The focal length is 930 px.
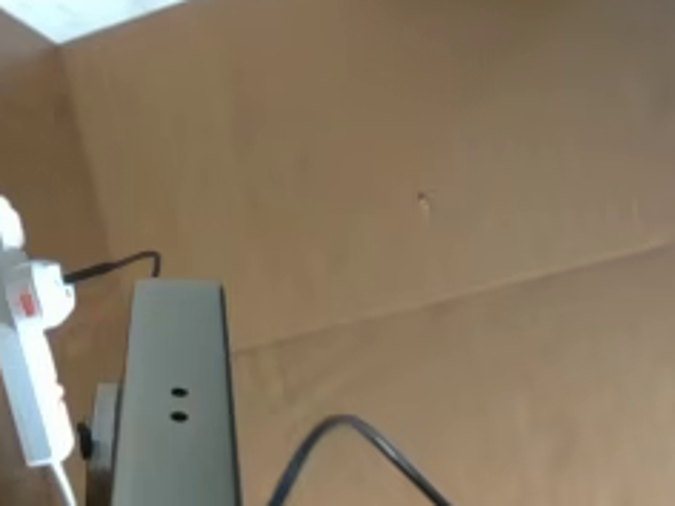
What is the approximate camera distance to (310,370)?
3.529ft

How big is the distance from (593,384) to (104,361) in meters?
0.52

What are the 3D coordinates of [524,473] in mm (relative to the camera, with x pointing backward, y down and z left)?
(-1061, 241, -197)

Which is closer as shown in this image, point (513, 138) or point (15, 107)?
point (15, 107)

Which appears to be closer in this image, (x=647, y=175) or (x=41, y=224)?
(x=41, y=224)

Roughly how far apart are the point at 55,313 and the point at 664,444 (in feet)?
2.24

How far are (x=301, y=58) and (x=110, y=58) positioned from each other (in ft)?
0.75

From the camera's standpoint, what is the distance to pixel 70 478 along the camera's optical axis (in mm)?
753

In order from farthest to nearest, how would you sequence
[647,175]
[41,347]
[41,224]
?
1. [647,175]
2. [41,224]
3. [41,347]

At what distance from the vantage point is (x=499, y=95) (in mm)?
1058

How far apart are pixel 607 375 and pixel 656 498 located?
138mm

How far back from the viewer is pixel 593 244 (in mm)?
1055

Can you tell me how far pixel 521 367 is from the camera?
1061 millimetres

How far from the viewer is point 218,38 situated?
108.3 centimetres

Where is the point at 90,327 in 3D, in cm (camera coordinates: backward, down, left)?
(-93.7, 7.7, 25.7)

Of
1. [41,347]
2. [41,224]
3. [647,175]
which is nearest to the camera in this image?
[41,347]

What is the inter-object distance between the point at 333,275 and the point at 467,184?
0.18m

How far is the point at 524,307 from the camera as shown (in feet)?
3.48

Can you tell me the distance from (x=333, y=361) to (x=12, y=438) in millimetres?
476

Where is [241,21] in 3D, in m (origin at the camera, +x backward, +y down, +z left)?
(-1.081, -0.267, 0.114)

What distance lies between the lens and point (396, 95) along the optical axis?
3.500ft

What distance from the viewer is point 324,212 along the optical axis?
1.07 m

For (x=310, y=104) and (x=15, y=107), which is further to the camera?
(x=310, y=104)
